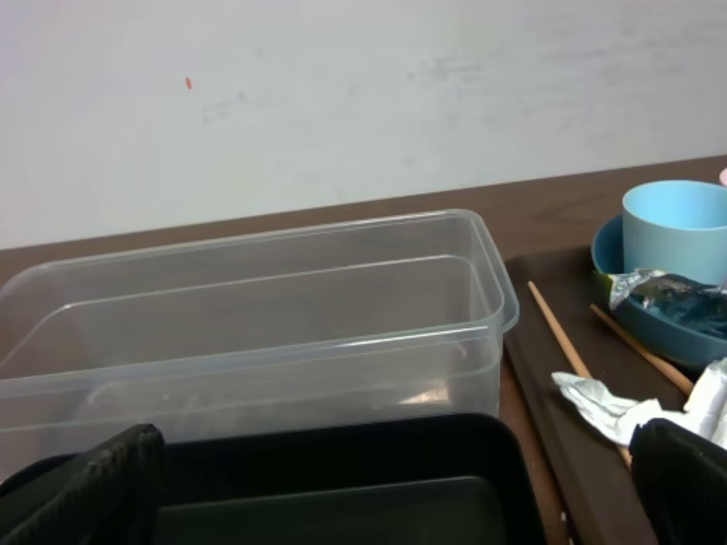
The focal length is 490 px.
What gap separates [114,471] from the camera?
0.08 metres

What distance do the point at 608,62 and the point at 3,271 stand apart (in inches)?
29.33

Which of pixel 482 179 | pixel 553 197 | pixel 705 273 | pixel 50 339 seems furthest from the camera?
pixel 482 179

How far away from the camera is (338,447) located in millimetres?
265

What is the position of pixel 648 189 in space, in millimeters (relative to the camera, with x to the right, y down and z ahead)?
(206, -59, 338)

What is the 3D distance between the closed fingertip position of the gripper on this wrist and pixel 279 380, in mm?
164

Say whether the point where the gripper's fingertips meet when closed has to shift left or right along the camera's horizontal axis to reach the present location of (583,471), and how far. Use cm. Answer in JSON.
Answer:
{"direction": "right", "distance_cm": 11.3}

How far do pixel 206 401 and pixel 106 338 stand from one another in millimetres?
173

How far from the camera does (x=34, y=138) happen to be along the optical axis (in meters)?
0.60

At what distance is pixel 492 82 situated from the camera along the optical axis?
552 mm

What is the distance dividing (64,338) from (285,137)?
1.075ft

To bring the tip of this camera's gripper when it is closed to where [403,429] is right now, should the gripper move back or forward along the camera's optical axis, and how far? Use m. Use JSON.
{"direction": "forward", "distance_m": 0.163}

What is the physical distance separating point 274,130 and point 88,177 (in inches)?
9.32

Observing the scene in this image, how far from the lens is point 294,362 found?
0.770ft

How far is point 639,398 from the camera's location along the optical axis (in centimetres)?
28.9

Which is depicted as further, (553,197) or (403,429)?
(553,197)

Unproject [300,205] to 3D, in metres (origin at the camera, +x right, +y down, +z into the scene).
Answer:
(-0.078, -0.086, 0.634)

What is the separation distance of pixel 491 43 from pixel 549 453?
443 millimetres

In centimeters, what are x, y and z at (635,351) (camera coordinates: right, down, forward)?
(18.6, 5.5, 32.2)

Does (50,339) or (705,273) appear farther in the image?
(50,339)

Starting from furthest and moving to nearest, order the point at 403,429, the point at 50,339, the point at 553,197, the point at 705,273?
the point at 553,197, the point at 50,339, the point at 705,273, the point at 403,429

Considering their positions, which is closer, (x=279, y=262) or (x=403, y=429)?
(x=403, y=429)

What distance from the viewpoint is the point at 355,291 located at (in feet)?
1.20

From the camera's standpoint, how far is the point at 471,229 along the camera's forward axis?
1.035 ft

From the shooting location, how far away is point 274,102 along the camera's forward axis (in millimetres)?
569

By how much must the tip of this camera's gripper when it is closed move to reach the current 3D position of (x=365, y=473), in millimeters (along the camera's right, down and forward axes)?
(-5, 77, 177)

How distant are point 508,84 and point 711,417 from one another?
42.0cm
